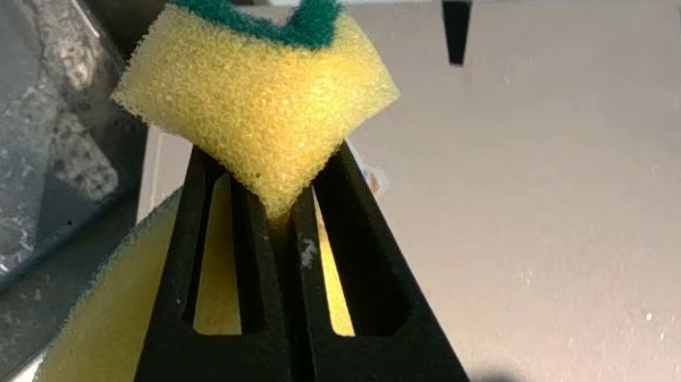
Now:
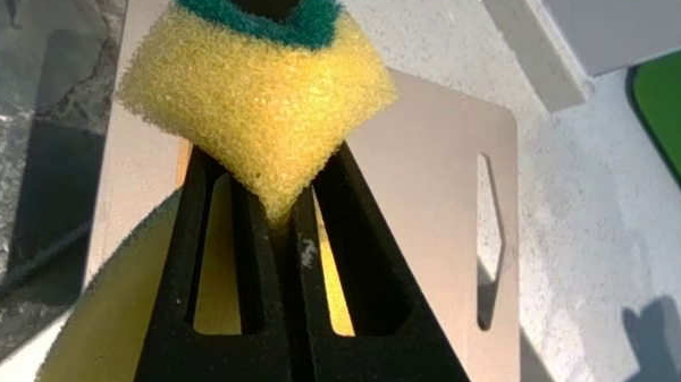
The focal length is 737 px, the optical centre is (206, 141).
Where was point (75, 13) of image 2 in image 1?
[10, 29]
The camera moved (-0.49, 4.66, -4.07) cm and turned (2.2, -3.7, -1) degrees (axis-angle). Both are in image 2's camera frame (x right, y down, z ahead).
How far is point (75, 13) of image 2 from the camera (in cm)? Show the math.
Same point in image 1: (10, 29)
Lens distortion: small
With the camera's turn undone = (10, 29) rotated by (-2.2, 3.7, 1) degrees = (63, 56)
Parallax in y = 56 - 13 = 43 px
Pixels from centre = 56 - 141 = -85 px
Depth = (focal length · move down - pixels from centre · move ahead) / parallax = (737 · 4.66 - (-85) · (-4.07)) / 43 = (3434.42 - 345.95) / 43 = 3088.47 / 43 = 71.8 cm
